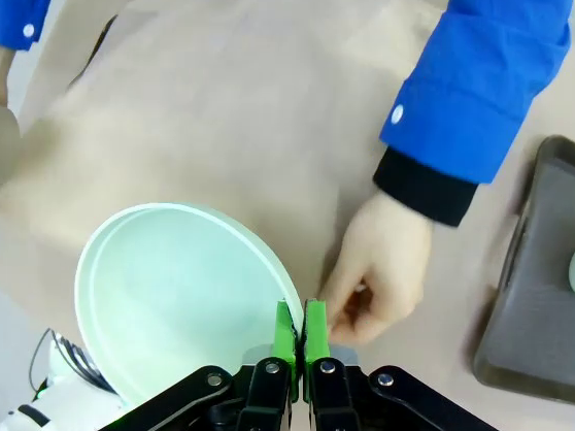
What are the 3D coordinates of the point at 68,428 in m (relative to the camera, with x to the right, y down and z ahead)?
(-0.336, 0.321, 0.435)

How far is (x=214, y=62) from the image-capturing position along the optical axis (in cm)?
40.7

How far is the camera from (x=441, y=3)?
37.5cm

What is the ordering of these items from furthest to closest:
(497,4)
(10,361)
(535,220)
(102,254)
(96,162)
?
1. (10,361)
2. (96,162)
3. (535,220)
4. (497,4)
5. (102,254)

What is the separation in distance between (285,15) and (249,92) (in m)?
0.11

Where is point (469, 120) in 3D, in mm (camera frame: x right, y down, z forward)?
(115, -61, 214)

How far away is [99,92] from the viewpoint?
0.43 meters

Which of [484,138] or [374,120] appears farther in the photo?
[374,120]

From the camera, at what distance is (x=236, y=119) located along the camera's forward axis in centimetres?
40.3

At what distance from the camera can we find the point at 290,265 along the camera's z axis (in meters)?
0.39

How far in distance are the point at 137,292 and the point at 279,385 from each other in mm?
102

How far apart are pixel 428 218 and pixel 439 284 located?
0.542ft

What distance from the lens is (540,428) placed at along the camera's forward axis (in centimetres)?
34.7

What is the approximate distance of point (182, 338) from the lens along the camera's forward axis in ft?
0.60

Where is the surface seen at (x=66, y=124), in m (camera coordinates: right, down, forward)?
(-0.300, -0.125, 0.437)

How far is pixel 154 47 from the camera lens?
421mm

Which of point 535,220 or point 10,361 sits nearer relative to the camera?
point 535,220

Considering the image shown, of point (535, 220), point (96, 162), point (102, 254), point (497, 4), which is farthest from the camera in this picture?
point (96, 162)

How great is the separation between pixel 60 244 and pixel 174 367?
0.37m

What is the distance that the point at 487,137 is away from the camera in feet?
0.71

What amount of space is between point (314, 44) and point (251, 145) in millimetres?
137

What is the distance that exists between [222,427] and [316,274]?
288mm

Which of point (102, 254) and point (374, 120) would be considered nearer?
point (102, 254)
